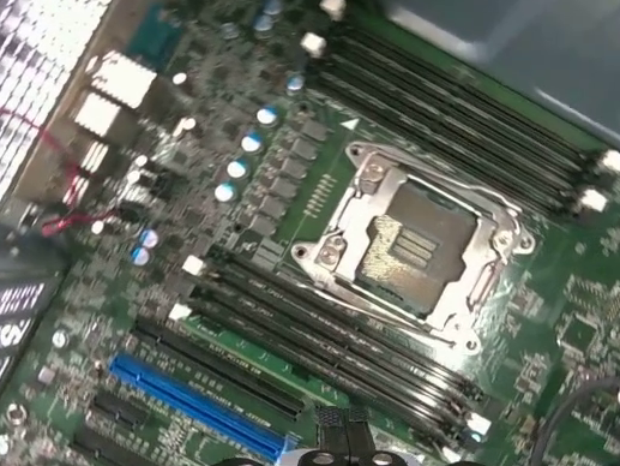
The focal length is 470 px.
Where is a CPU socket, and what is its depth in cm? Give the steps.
Position in the image: (417, 243)
Edges: (381, 319), (445, 172)
Span in the image = √((445 - 381)² + (319 - 172)²) = 160 px
Physical span ≈ 7.8 cm
Depth = focal length · physical span / span in the image = 470 · 7.8 / 160 = 22.9 cm
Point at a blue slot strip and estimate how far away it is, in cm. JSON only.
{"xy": [169, 392], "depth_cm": 22.1}
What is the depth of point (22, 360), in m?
0.23
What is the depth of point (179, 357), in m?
0.22
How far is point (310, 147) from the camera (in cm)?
22.5
